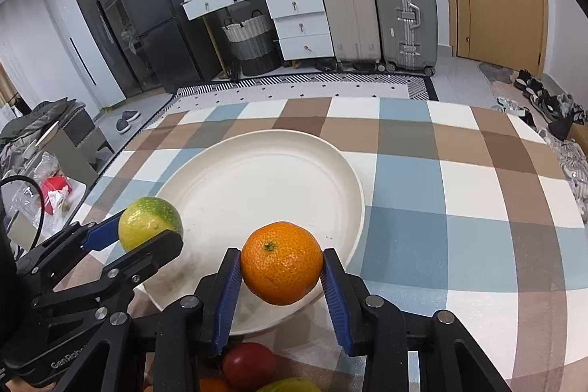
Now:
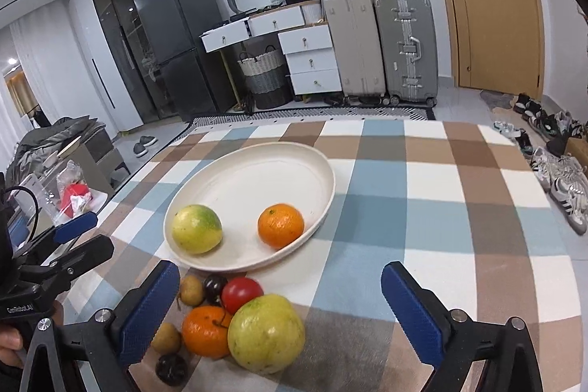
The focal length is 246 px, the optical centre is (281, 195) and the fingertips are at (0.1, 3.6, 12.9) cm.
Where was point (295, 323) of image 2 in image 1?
out of view
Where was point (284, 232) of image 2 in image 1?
[293, 278]
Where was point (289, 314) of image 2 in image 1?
out of view
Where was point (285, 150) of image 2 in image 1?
[289, 141]
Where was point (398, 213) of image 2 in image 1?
[438, 236]
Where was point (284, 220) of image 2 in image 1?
[290, 260]
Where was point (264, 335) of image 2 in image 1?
out of view
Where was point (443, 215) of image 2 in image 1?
[486, 239]
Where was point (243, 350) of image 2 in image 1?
out of view
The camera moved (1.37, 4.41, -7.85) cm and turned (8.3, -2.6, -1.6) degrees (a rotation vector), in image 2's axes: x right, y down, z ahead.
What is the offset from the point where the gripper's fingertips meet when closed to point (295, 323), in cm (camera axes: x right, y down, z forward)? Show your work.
Same point in image 1: out of view, so can't triangulate
Estimated depth ≈ 14.5 cm
Right of the camera ≈ 0.9 cm
Down from the camera ≈ 8.3 cm
Offset = (right, down, depth) - fingertips = (0.9, 8.3, 14.5) - (0.1, 3.6, 12.9) = (0.8, 4.7, 1.6) cm
Is that point where the fingertips would close? no
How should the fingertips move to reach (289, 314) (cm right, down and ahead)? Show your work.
Same point in image 1: out of view, so can't triangulate
Estimated depth ≈ 14.8 cm
Right of the camera ≈ 0.5 cm
Down from the camera ≈ 7.8 cm
Offset = (right, down, depth) - fingertips = (0.5, 7.8, 14.8) - (0.1, 3.6, 12.9) = (0.4, 4.2, 1.9) cm
Is that point where the fingertips would close? no
